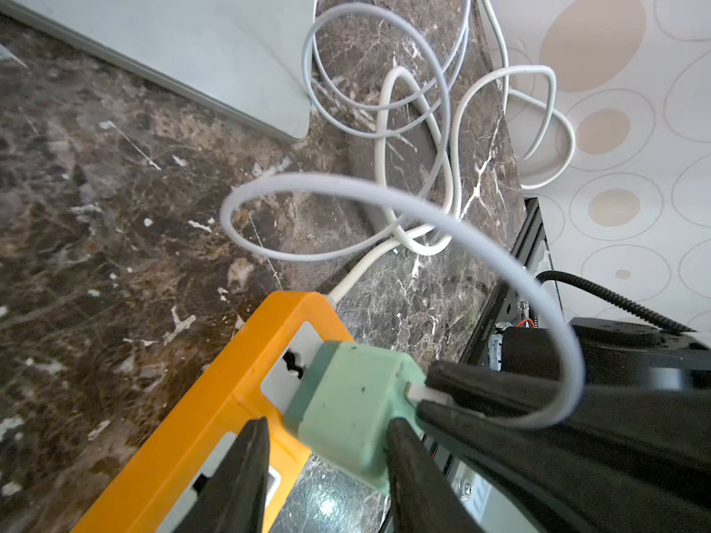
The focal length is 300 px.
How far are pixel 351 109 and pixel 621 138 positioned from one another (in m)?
0.461

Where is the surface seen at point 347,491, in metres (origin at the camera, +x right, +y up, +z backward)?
(-0.006, -0.130, -0.185)

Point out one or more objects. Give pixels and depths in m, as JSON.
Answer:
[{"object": "mint-green laptop charger", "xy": [344, 406], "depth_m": 0.107}, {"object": "orange power strip", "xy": [201, 415], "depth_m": 0.103}]

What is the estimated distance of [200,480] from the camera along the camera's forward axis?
9.6 cm

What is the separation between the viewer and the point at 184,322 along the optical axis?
12.1cm

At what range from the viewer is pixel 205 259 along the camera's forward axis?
12.9 centimetres

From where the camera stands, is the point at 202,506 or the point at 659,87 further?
the point at 659,87

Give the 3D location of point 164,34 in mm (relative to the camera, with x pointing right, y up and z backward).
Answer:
(-76, 86, -111)

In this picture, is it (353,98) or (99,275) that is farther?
(353,98)

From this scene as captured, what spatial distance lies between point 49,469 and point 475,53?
0.502 metres

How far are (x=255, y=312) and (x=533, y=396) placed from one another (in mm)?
110

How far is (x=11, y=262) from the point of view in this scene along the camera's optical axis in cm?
8.4

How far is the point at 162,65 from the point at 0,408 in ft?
0.406

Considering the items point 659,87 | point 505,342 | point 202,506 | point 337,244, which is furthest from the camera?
point 659,87

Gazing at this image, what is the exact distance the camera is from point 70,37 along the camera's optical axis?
92 mm

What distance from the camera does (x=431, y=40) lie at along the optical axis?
307 millimetres

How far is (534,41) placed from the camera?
459mm

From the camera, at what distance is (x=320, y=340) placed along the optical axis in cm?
13.7
